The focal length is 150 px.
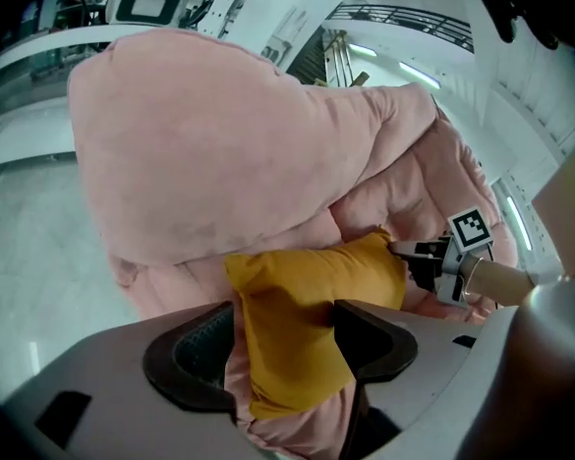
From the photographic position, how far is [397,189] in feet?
1.025

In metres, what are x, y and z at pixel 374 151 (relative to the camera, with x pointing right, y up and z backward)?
(0.187, 0.167, -0.273)

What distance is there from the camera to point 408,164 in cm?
30.4

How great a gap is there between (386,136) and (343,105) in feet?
0.565

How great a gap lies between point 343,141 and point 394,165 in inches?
9.34

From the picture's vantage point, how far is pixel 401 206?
0.322 m

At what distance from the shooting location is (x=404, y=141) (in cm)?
27.0

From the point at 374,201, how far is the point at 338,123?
0.740 ft

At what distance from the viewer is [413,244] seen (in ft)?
0.766

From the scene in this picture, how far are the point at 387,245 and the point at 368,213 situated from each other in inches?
3.52

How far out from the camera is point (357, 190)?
0.328 meters

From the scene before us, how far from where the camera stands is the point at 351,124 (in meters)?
0.177

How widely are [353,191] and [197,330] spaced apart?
0.366 metres

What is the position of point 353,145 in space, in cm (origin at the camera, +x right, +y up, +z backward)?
(10.2, 13.0, -20.3)

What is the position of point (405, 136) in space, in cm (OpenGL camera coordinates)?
(27.5, 21.8, -26.1)

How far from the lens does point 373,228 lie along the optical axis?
1.088 ft

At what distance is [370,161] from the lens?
0.935ft

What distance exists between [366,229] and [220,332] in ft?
1.140
